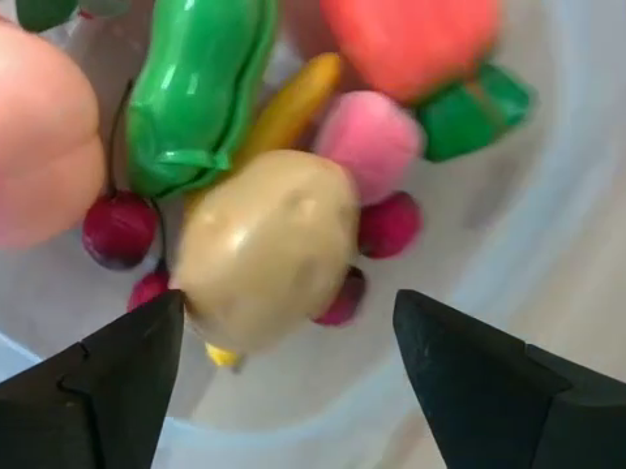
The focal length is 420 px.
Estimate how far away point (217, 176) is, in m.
0.11
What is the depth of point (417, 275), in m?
0.16
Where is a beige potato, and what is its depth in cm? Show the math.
Location: (266, 249)
Endpoints: (188, 305), (353, 192)
Size in pixels = √((353 - 188)² + (305 - 192)²) = 200 px
True size ≈ 5.1 cm
Depth = focal length × true size / size in pixels = 420 × 5.1 / 200 = 10.7 cm
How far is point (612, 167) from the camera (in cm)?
17.0
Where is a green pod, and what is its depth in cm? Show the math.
Location: (211, 41)
Endpoints: (138, 78), (251, 109)
Size in pixels = √((251 - 138)² + (109 - 78)²) = 117 px
True size ≈ 2.9 cm
Depth = focal length × true size / size in pixels = 420 × 2.9 / 117 = 10.4 cm
